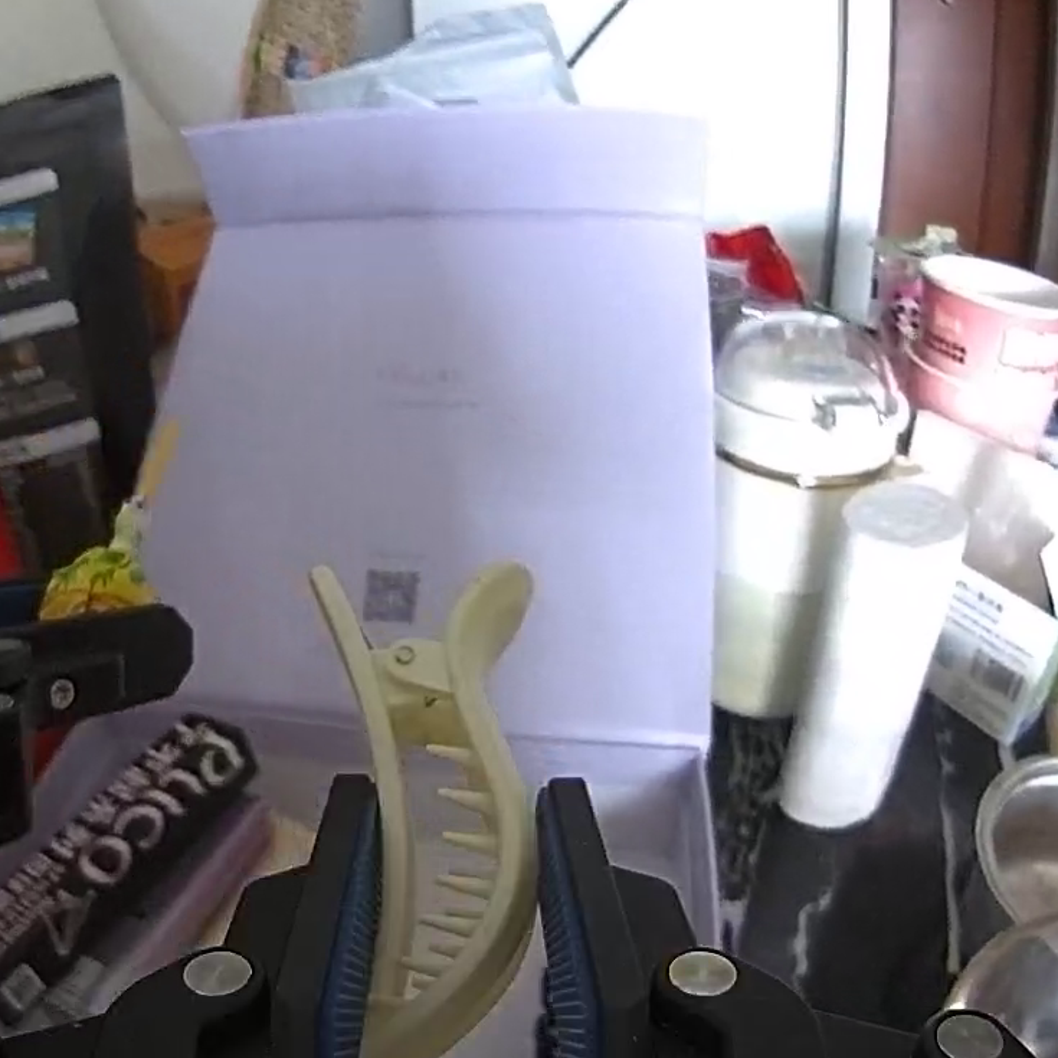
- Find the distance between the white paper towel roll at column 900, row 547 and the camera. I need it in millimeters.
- 253 mm
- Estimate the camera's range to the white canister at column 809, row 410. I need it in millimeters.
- 295 mm
